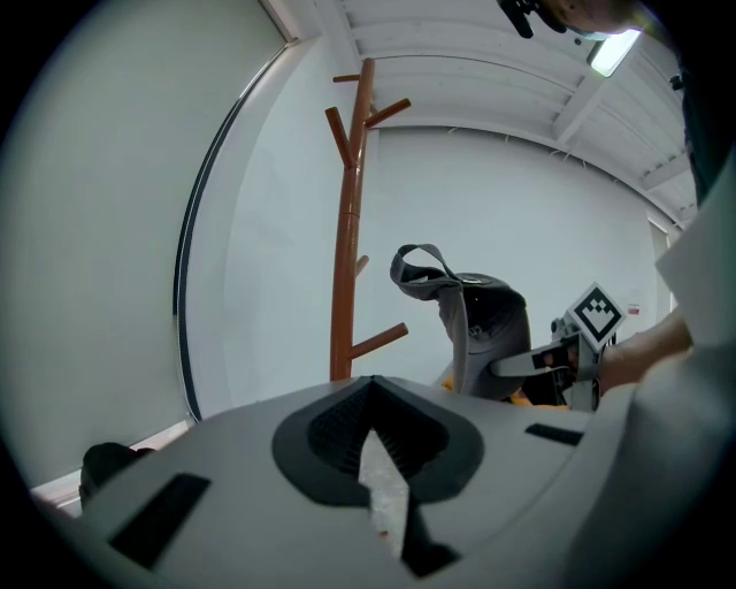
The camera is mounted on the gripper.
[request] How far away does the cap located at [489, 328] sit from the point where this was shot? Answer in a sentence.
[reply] It's about 9.4 in away.
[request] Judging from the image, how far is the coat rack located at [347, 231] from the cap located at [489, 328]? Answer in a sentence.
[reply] It comes to 10.2 in.
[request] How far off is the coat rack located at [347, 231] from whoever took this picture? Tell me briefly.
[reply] About 8.8 in.
